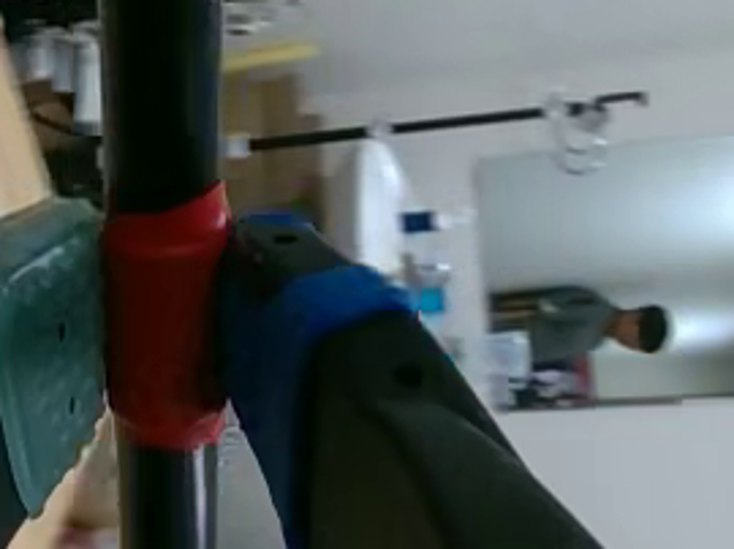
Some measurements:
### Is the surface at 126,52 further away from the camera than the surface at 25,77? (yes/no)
no

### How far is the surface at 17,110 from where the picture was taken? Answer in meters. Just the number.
0.59

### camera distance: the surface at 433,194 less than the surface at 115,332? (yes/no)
no

